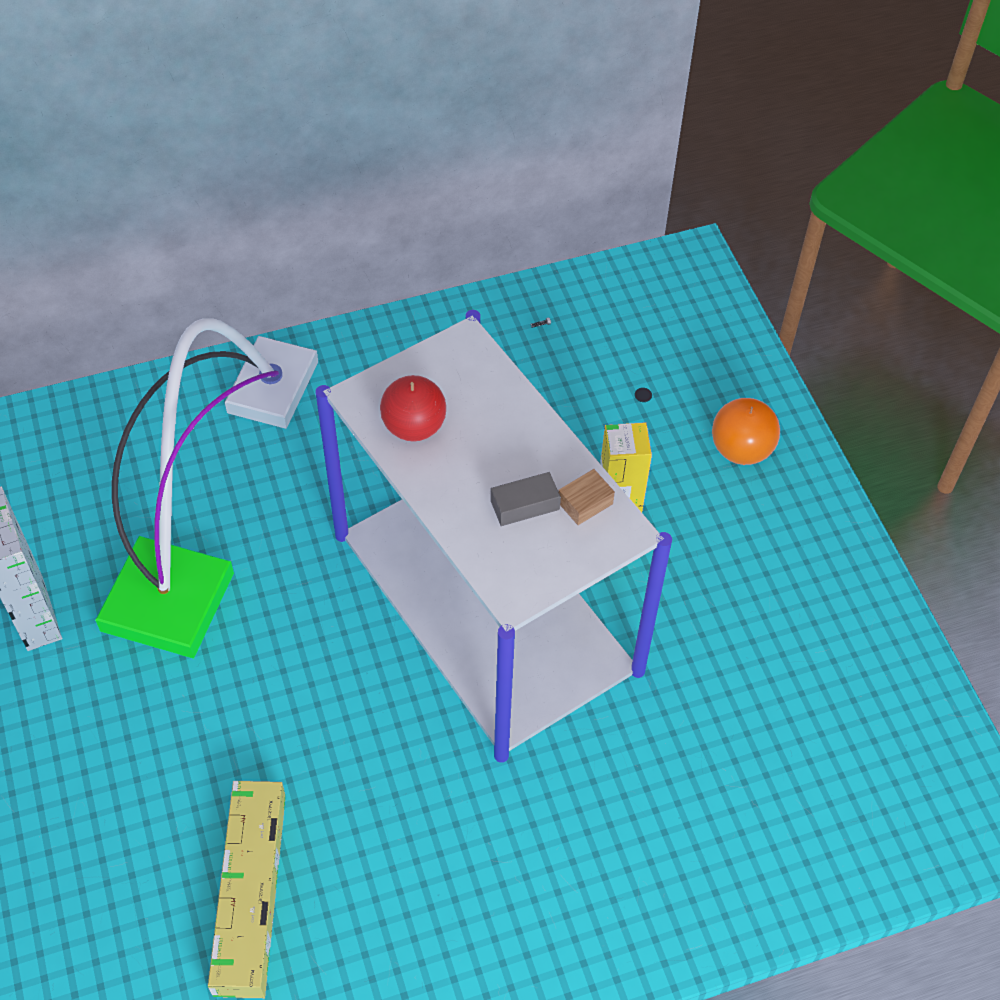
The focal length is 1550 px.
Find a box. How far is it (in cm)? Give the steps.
Position in the image: (247, 890)
Edge pixels: (220, 886), (275, 892)
Size in the image = √((275 - 220)² + (892 - 886)²) = 55 px
Actual size ≈ 5.4 cm
Distance from the camera = focal length · actual size / size in the image = 1550 · 5.4 / 55 = 152.2 cm
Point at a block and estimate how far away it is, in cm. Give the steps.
Position in the image: (586, 496)
Edge pixels: (564, 510), (607, 484)
Size in the image = √((607 - 564)² + (510 - 484)²) = 50 px
Actual size ≈ 4.7 cm
Distance from the camera = focal length · actual size / size in the image = 1550 · 4.7 / 50 = 145.7 cm
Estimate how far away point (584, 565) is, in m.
1.433
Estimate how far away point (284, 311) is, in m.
2.145
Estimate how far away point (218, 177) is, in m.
1.906
